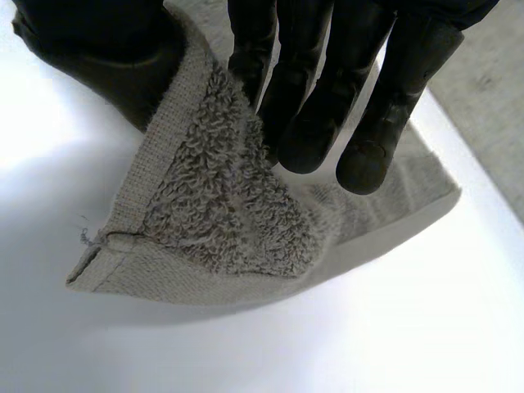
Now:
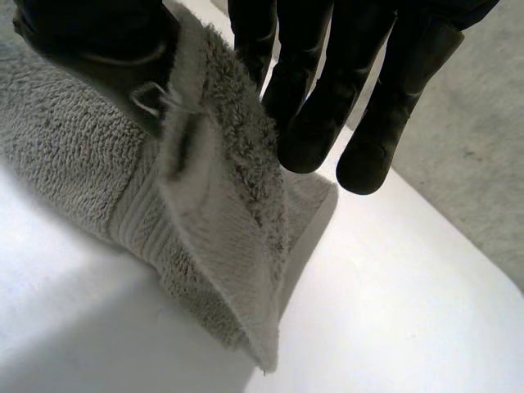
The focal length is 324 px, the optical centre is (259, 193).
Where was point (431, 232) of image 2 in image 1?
[518, 256]
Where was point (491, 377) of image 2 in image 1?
out of view
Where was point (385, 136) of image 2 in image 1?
on the gripper
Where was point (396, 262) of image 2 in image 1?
[481, 281]
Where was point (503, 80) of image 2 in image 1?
out of view
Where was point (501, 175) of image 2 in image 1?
out of view
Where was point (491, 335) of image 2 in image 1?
out of view
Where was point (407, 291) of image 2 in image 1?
[488, 316]
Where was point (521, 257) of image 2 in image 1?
out of view
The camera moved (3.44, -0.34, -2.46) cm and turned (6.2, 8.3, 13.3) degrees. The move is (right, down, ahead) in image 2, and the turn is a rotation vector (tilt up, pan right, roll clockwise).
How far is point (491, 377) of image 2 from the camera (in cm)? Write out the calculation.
Match in image 1: out of view, so can't triangulate
Estimated depth: about 30.7 cm
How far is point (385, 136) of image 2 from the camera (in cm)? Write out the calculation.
Match in image 1: it moves with the camera, so can't triangulate
Estimated depth: about 10.8 cm
